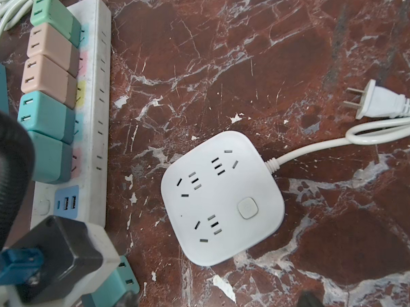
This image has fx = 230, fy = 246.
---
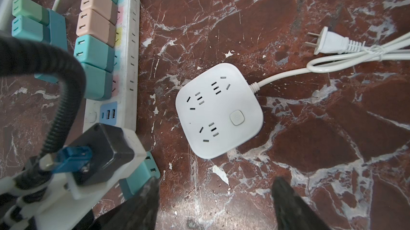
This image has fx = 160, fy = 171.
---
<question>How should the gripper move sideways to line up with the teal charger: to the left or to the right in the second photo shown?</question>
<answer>left</answer>
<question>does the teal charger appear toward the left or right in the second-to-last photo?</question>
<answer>left</answer>
